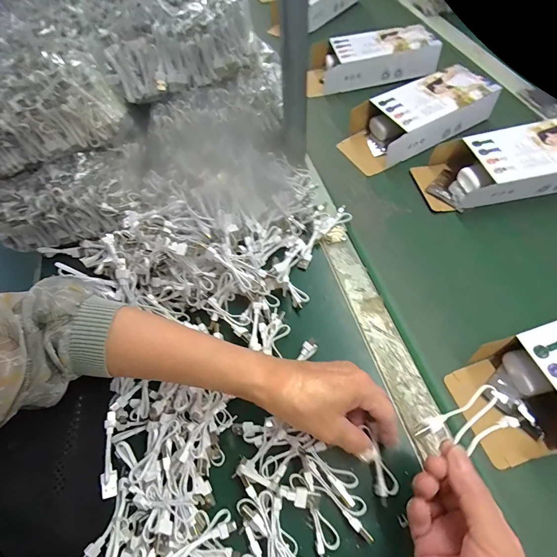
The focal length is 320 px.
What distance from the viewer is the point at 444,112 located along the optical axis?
19.23 inches

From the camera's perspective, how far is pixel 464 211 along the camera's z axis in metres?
0.454

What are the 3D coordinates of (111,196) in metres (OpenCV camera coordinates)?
(-0.222, -0.109, 0.421)

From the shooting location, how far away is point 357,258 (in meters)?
0.431

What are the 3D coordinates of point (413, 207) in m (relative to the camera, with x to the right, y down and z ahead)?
(0.196, -0.104, 0.460)

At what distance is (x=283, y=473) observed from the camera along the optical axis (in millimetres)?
295

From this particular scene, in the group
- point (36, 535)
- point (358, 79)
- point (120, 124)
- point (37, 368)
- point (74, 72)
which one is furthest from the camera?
point (358, 79)

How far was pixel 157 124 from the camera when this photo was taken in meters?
0.474

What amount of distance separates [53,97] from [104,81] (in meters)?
0.064

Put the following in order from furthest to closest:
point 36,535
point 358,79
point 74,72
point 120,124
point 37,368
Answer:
point 358,79
point 120,124
point 74,72
point 36,535
point 37,368

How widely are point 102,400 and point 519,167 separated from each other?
1.962 ft

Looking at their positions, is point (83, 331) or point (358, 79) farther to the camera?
point (358, 79)

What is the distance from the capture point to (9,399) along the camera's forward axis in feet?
0.732

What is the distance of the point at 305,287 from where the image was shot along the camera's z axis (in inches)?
15.81

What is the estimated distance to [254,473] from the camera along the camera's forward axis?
29.3cm

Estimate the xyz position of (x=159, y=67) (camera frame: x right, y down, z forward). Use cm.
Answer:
(-16.5, -29.2, 43.7)

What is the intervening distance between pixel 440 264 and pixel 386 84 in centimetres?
41.9

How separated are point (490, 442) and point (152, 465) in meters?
0.329

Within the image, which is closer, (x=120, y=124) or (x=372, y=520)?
(x=372, y=520)

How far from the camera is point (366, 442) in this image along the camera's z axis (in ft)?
0.902

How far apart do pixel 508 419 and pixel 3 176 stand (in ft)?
2.022

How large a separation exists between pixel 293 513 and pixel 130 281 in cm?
28.5

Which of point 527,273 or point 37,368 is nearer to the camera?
point 37,368
